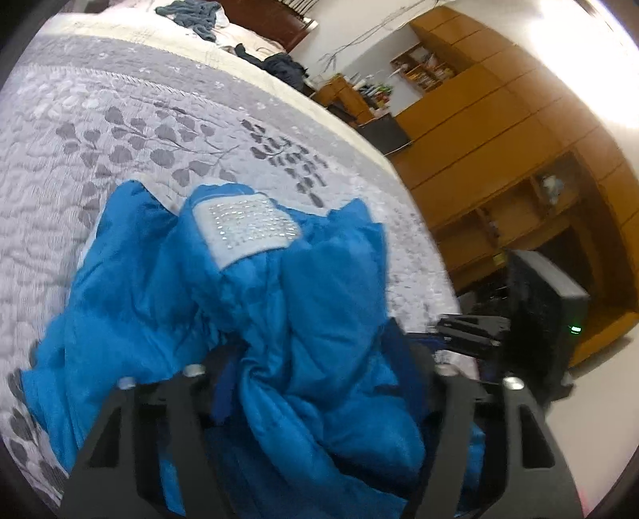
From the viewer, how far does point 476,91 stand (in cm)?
139.7

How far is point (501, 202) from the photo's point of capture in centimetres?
157.0

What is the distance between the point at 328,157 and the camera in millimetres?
477

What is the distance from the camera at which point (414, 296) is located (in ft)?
1.598

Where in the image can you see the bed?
[119,132]

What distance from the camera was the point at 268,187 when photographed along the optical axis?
294 millimetres

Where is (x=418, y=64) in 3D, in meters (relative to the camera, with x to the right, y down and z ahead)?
(1.254, -2.554, 2.228)

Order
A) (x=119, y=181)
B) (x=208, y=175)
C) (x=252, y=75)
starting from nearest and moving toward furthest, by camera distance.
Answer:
(x=119, y=181), (x=208, y=175), (x=252, y=75)

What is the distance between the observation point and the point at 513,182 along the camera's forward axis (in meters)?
1.297

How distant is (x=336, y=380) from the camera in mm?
98

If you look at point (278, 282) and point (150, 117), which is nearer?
point (278, 282)

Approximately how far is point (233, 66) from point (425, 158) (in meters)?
1.798

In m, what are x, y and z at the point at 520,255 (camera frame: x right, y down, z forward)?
(0.151, -0.005, 0.141)

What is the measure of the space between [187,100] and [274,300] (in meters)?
0.319

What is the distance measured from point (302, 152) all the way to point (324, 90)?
2.931 meters

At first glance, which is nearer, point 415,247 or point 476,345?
point 476,345

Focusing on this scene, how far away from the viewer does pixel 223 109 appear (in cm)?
29.3

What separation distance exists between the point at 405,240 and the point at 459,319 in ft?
1.377
